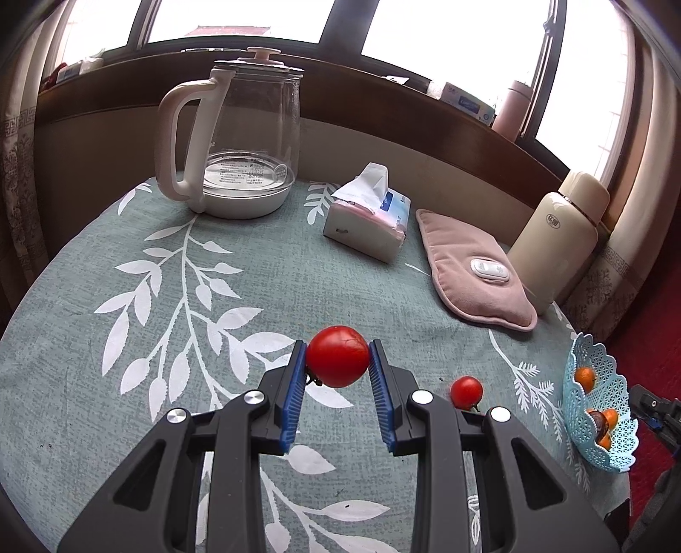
Prompt: For a two-finger grasp, how wide is the small red tomato at (336, 356)? No need to be exact. Don't use digits.
Response: three centimetres

